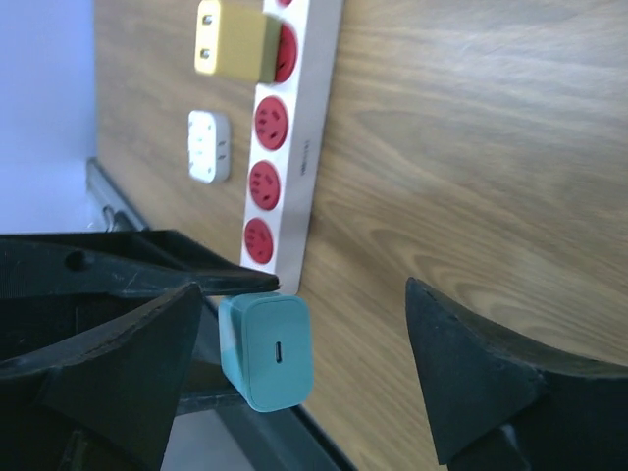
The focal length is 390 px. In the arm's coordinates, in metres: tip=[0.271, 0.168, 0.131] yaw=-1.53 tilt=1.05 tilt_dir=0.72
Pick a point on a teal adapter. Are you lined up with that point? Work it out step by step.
Teal adapter: at (267, 362)
Going straight down, the gripper lands at: (443, 253)
Error right in the image ≈ -0.004 m
Error up in the image ≈ -0.028 m
Image right, in the arm's axes = (cos(yaw), sin(yaw)) = (cos(-1.53), sin(-1.53)) = (0.041, -0.999)
Image up, in the arm's axes = (-sin(yaw), cos(yaw)) = (0.999, 0.041)
Move = error right · image right + error up · image up = -0.004 · (0.041, -0.999) + (-0.028) · (0.999, 0.041) = (-0.028, 0.003) m
Goal = tip + move = (0.271, 0.168) + (-0.028, 0.003) = (0.243, 0.171) m
Length of the move = √((-0.028)² + 0.003²) = 0.028 m
Lined up (within 0.02 m)? 0.028 ≥ 0.02, so no
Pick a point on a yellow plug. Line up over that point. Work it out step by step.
Yellow plug: at (236, 36)
Going straight down, the gripper lands at: (443, 253)
Error right in the image ≈ -0.094 m
Error up in the image ≈ 0.125 m
Image right, in the arm's axes = (cos(yaw), sin(yaw)) = (cos(-1.53), sin(-1.53)) = (0.041, -0.999)
Image up, in the arm's axes = (-sin(yaw), cos(yaw)) = (0.999, 0.041)
Move = error right · image right + error up · image up = -0.094 · (0.041, -0.999) + 0.125 · (0.999, 0.041) = (0.121, 0.099) m
Goal = tip + move = (0.271, 0.168) + (0.121, 0.099) = (0.392, 0.267) m
Length of the move = √(0.121² + 0.099²) = 0.156 m
Already lined up (within 0.02 m)? 0.156 ≥ 0.02, so no
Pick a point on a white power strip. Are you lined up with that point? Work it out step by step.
White power strip: at (276, 218)
Going straight down, the gripper lands at: (443, 253)
Error right in the image ≈ -0.116 m
Error up in the image ≈ 0.016 m
Image right, in the arm's axes = (cos(yaw), sin(yaw)) = (cos(-1.53), sin(-1.53)) = (0.041, -0.999)
Image up, in the arm's axes = (-sin(yaw), cos(yaw)) = (0.999, 0.041)
Move = error right · image right + error up · image up = -0.116 · (0.041, -0.999) + 0.016 · (0.999, 0.041) = (0.011, 0.117) m
Goal = tip + move = (0.271, 0.168) + (0.011, 0.117) = (0.282, 0.285) m
Length of the move = √(0.011² + 0.117²) = 0.118 m
Lined up (within 0.02 m)? 0.118 ≥ 0.02, so no
